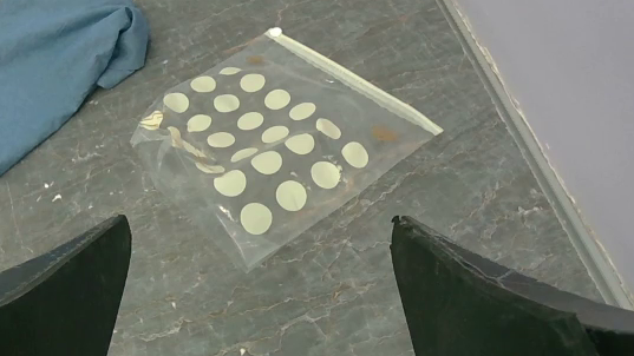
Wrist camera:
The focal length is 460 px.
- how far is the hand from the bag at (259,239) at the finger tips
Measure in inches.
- 12.0 in, roughly.
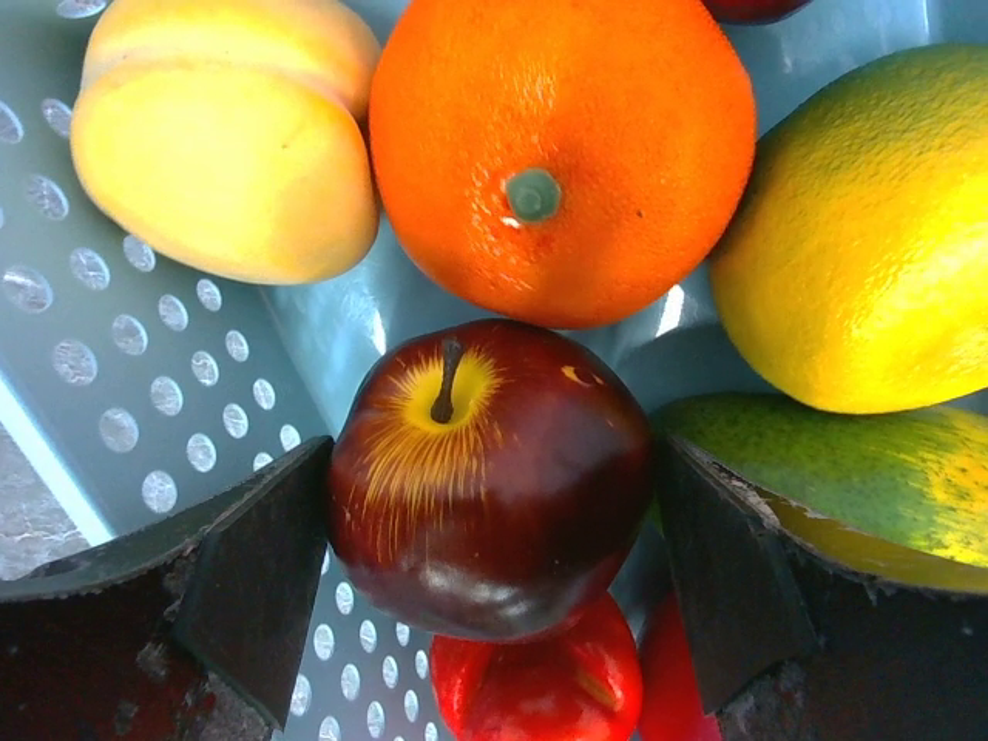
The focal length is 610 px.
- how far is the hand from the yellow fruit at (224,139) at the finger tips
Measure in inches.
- 3.4 in, roughly.
